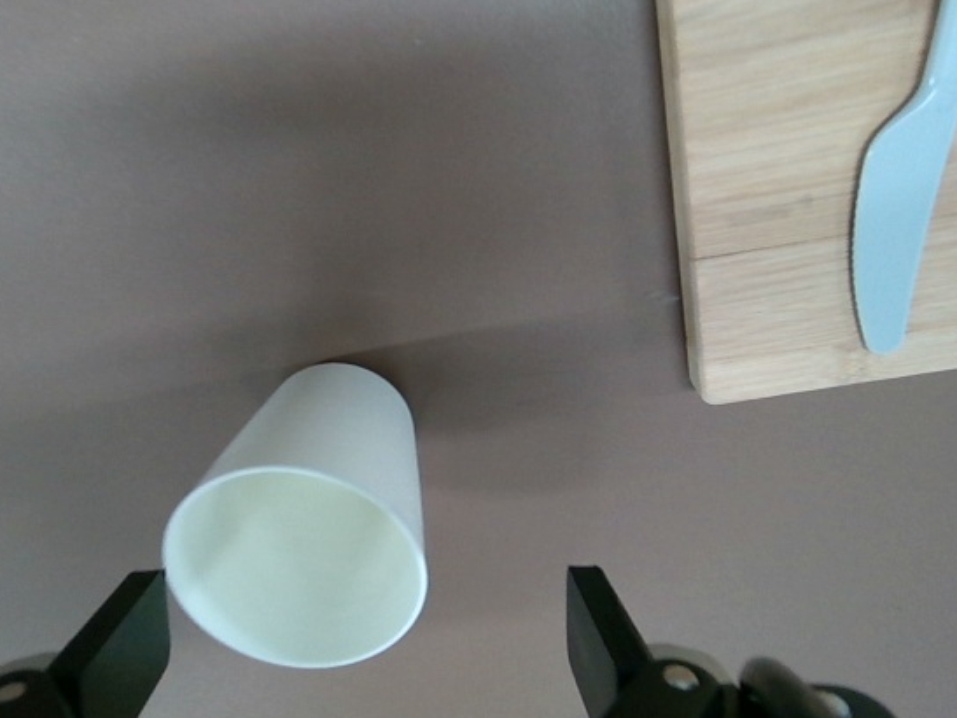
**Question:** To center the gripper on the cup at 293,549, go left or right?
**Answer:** My answer: left.

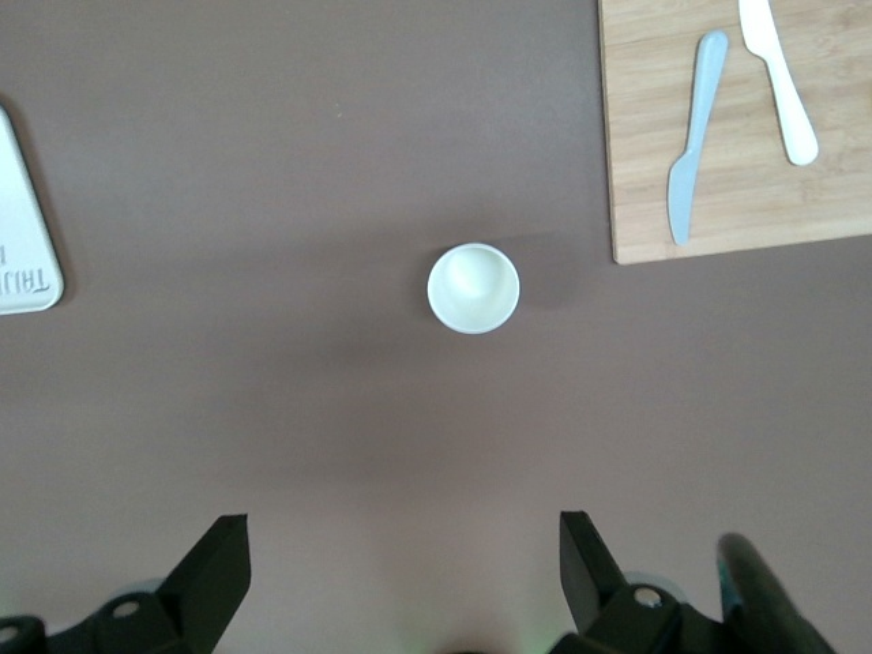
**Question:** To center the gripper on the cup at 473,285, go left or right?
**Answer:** My answer: right.

